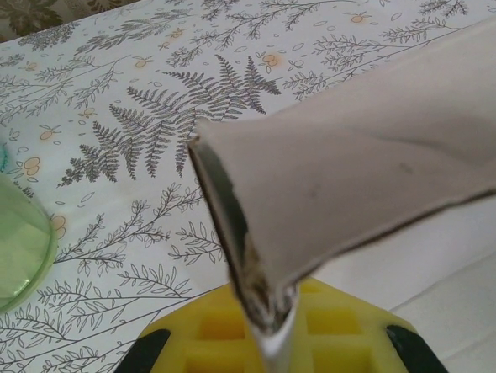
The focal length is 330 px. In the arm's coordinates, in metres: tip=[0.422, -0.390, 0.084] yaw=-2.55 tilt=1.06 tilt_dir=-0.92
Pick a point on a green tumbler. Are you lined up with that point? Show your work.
Green tumbler: pixel (29, 242)
Going straight down, the gripper lands at: (294, 329)
Error right in the picture ≈ -0.129 m
Error up in the picture ≈ 0.040 m
Picture right, in the arm's axes = (cos(yaw), sin(yaw)) = (cos(-2.55), sin(-2.55)) = (-0.830, -0.558)
Picture up, in the arm's axes = (-sin(yaw), cos(yaw)) = (0.558, -0.830)
Move = error right × picture right + error up × picture up = -0.129 × (-0.830, -0.558) + 0.040 × (0.558, -0.830) = (0.129, 0.039) m
New position = tip + move = (0.422, -0.390) + (0.129, 0.039) = (0.551, -0.351) m
Length of the move = √(0.129² + 0.039²) = 0.135 m
Lined up (within 0.02 m)? 0.135 ≥ 0.02, so no
